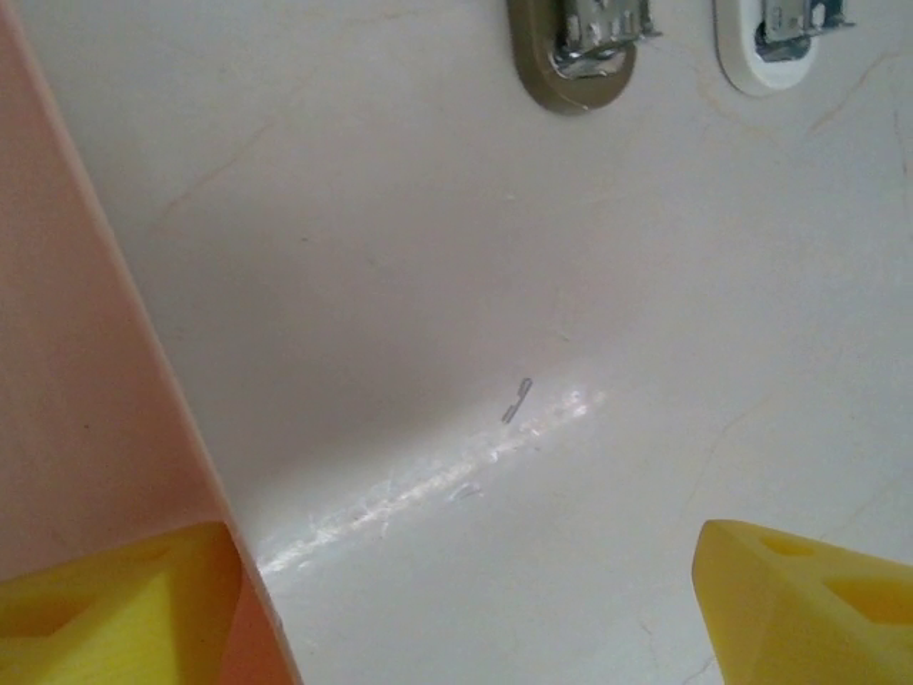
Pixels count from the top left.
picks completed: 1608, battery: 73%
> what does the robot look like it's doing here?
It's unclear, but the open gripper seems to be working over the pale surface near a pinkish-orange panel.
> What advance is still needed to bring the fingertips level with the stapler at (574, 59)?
62 mm
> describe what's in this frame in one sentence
A pale, faintly veined surface with a loose staple-like bit of metal on it, two rounded items with metal ends at the top (one brownish, one white), a pinkish-orange panel on the left and yellow gripper fingers at the bottom corners.
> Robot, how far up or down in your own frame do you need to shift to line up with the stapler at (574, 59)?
up 75 mm
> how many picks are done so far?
1608 picks
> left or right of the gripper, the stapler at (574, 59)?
right
